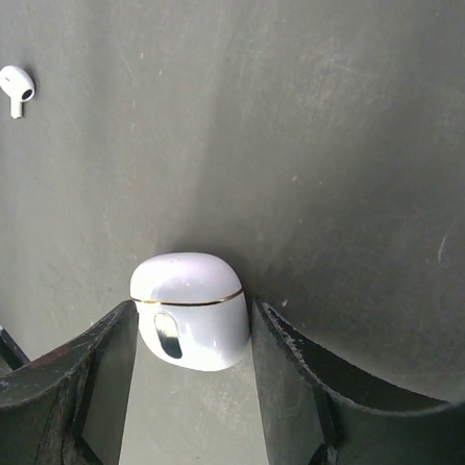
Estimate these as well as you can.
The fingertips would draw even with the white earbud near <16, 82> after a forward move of 12.5cm.
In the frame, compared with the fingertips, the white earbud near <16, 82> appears higher.
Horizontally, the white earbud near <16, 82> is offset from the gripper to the left.
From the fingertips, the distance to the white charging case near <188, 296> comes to 0.6cm.
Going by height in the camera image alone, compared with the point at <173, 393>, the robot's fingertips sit higher.
